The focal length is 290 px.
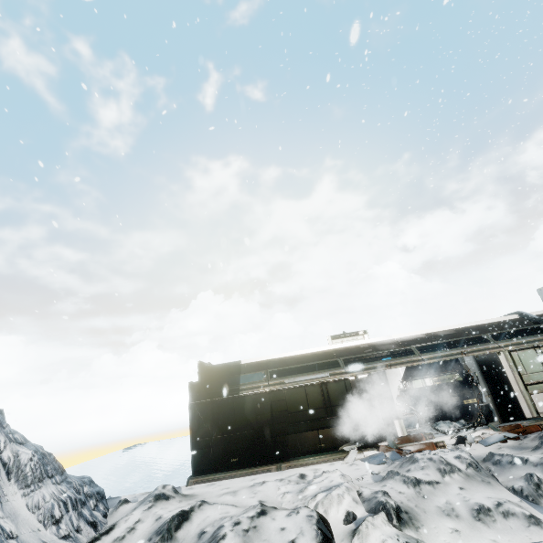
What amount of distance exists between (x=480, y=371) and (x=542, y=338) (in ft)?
12.4

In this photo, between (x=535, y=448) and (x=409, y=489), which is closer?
(x=409, y=489)

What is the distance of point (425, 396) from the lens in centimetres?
2020

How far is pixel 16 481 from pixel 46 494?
829 mm

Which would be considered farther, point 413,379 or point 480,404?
point 413,379

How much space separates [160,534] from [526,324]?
1872cm

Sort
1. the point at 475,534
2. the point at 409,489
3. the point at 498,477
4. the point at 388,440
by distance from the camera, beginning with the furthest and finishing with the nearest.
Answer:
the point at 388,440
the point at 498,477
the point at 409,489
the point at 475,534

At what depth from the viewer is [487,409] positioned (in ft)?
40.4

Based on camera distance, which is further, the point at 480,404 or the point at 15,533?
the point at 480,404

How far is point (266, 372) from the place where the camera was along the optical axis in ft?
46.6

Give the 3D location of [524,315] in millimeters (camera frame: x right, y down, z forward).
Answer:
(13912, 2569, 16493)

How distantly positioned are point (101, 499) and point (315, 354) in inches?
425

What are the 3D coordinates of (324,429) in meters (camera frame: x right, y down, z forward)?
(2.22, 6.69, 12.24)

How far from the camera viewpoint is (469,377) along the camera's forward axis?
1316cm

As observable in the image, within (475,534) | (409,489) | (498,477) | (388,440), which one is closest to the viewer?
(475,534)

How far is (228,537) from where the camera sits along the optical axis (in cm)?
646

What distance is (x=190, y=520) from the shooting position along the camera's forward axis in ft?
24.9

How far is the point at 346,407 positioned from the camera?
12.5 metres

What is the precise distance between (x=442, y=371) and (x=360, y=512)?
16.9m

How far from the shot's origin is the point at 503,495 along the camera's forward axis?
743cm

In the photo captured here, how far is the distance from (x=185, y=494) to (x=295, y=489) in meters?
4.02

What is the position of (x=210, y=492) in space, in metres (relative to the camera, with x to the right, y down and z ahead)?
(-2.09, 7.59, 9.83)

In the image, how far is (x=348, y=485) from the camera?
25.9 ft
